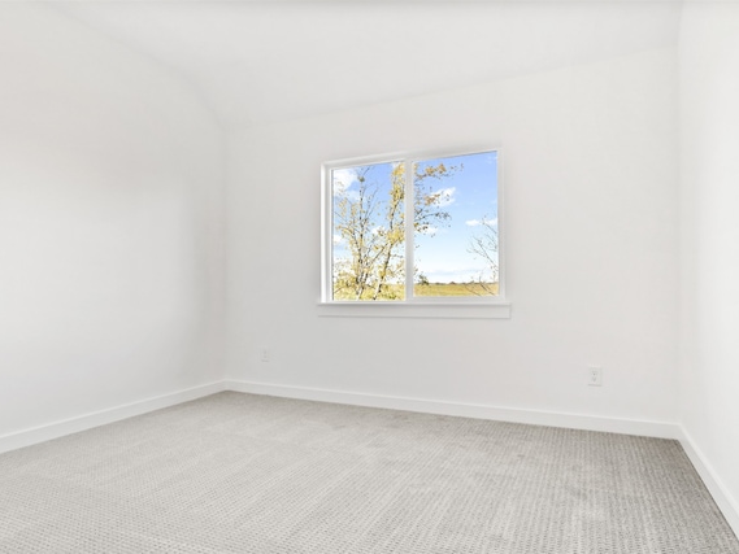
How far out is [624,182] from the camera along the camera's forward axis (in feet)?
9.93

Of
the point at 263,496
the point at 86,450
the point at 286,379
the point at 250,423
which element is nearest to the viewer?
the point at 263,496

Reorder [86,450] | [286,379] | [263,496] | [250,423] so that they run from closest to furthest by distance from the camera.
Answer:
[263,496] → [86,450] → [250,423] → [286,379]

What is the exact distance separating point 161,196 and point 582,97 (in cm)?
300

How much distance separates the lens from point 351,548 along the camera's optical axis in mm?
1643

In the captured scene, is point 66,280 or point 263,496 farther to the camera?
point 66,280

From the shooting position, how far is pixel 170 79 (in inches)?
150

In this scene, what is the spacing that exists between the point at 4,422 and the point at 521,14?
3.71m

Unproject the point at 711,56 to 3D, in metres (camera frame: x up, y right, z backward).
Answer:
(0.95, 1.47, -2.16)

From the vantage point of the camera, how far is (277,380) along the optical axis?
4083 millimetres

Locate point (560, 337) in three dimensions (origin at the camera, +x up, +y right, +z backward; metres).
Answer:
(-0.39, 1.21, -3.17)

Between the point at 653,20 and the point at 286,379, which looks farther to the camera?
the point at 286,379

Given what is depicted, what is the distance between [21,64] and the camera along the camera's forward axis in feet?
9.05

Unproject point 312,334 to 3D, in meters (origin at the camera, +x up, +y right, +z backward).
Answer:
(-0.46, -0.46, -3.96)

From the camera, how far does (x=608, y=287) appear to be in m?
3.06

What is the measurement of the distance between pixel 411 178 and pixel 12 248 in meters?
2.57

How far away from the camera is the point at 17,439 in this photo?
106 inches

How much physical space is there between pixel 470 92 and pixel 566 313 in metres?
1.63

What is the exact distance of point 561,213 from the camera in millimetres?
3177

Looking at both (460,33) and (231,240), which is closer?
(460,33)

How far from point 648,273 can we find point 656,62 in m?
1.25

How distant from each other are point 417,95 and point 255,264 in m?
1.89

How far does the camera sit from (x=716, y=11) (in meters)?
2.06
